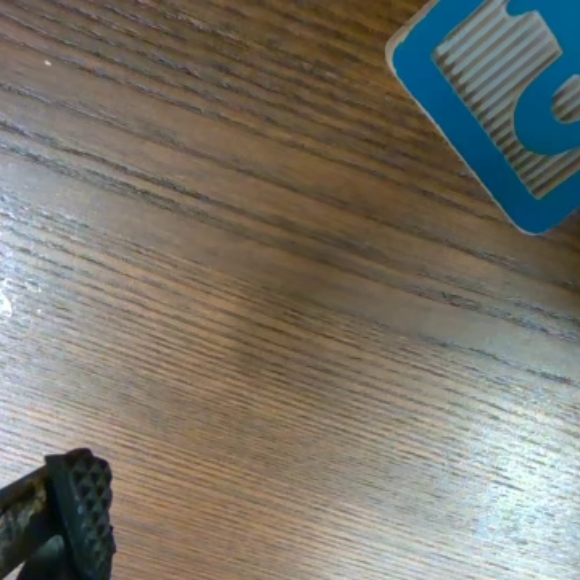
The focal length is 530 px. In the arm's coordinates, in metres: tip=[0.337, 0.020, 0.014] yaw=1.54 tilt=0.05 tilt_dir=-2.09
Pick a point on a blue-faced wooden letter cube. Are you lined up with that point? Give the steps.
Blue-faced wooden letter cube: pixel (561, 86)
Spot straight below the gripper: (368, 396)
Error right in the image ≈ 0.023 m
Error up in the image ≈ 0.068 m
Image right, in the arm's axes = (cos(yaw), sin(yaw)) = (cos(1.54), sin(1.54)) = (0.031, 1.000)
Image up, in the arm's axes = (-sin(yaw), cos(yaw)) = (-1.000, 0.031)
Move = error right · image right + error up · image up = 0.023 · (0.031, 1.000) + 0.068 · (-1.000, 0.031) = (-0.067, 0.025) m
New position = tip + move = (0.337, 0.020) + (-0.067, 0.025) = (0.270, 0.045) m
Length of the move = √((-0.067)² + 0.025²) = 0.072 m
Lined up (within 0.02 m)? 0.072 ≥ 0.02, so no
